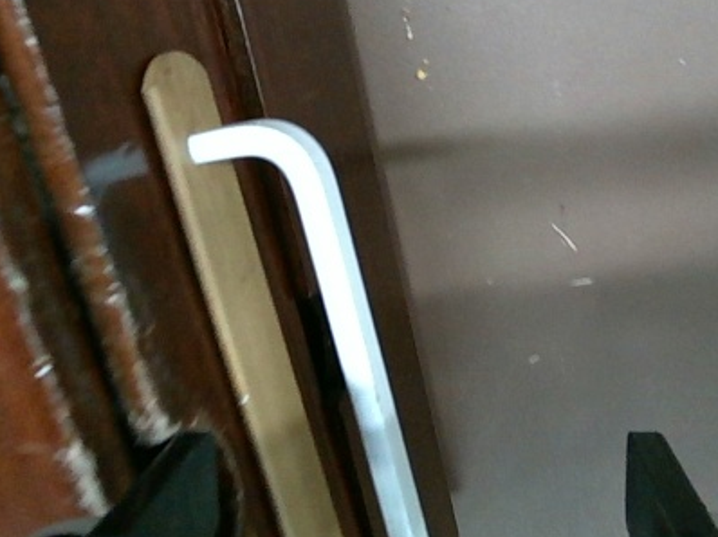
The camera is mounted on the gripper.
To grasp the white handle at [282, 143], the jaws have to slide left.
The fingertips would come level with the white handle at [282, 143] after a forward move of 0.011 m.
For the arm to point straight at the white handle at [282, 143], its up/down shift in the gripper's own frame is 0.072 m up.
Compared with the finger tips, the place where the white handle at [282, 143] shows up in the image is higher.
